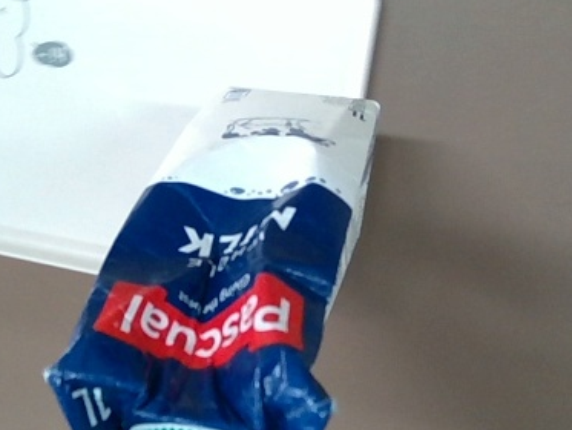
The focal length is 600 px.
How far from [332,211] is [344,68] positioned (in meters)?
0.206

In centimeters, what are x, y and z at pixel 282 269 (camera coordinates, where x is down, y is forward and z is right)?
(1.3, 13.8, -0.1)

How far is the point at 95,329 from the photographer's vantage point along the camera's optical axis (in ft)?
0.402

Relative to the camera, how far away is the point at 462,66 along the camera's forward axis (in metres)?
0.342

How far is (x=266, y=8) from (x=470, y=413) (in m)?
0.283

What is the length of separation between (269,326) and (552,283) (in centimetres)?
28.6

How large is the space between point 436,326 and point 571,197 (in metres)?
0.109

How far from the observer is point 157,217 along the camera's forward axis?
0.159 metres

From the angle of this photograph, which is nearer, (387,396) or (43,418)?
(387,396)

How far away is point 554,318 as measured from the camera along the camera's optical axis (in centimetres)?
36.4

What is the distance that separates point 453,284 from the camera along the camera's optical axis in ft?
1.213

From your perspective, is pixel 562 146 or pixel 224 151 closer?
pixel 224 151

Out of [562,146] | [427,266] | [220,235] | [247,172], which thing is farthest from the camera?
[427,266]

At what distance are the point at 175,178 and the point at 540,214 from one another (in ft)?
0.830

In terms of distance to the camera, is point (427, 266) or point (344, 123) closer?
point (344, 123)

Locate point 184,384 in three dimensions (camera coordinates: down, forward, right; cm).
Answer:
(3.5, 12.2, -2.1)

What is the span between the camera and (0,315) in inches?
17.09

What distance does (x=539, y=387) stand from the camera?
0.374 m

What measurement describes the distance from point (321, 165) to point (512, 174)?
206 millimetres

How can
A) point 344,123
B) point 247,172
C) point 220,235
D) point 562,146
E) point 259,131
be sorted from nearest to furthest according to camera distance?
point 220,235
point 247,172
point 259,131
point 344,123
point 562,146

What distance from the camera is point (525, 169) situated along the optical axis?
13.71 inches

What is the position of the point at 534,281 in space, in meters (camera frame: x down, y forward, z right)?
(0.040, 0.361, 0.147)

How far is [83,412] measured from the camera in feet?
0.384
